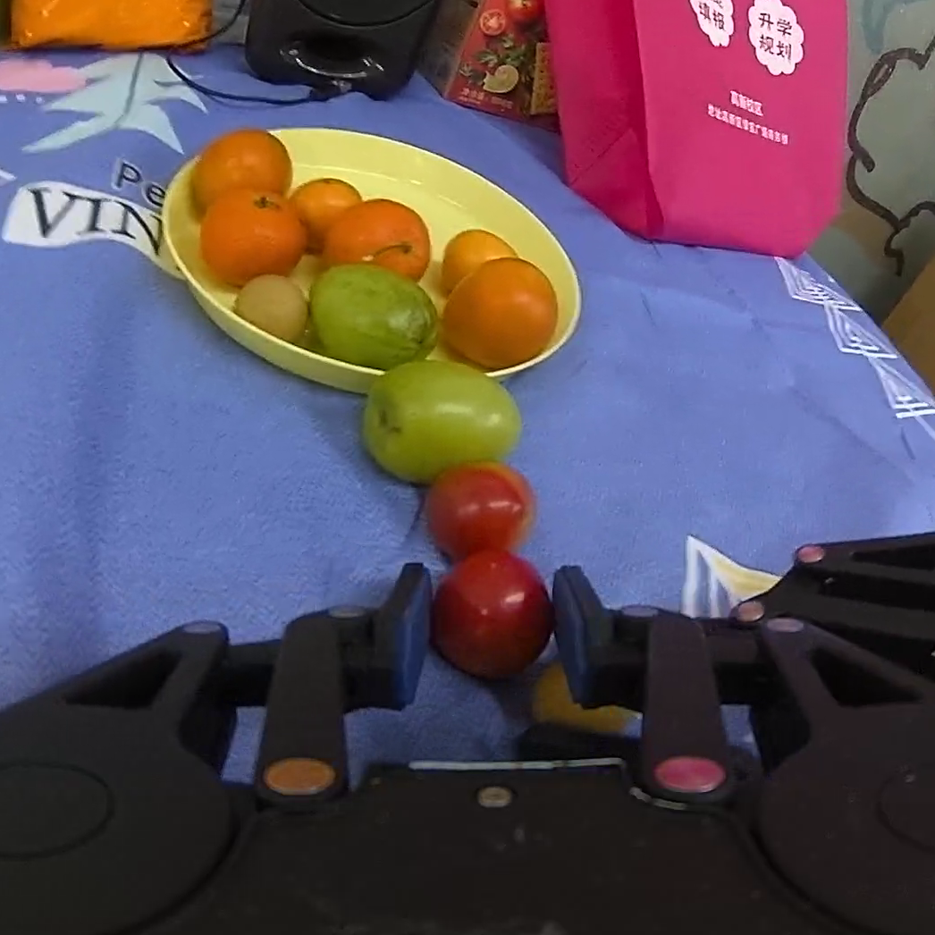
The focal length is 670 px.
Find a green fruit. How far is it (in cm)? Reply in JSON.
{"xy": [433, 416], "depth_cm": 18.7}
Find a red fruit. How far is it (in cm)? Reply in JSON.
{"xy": [493, 606], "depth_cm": 14.5}
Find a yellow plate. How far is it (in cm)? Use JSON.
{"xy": [449, 195], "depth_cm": 33.7}
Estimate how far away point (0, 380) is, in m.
0.16
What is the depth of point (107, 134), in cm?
25.9
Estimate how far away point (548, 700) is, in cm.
14.8
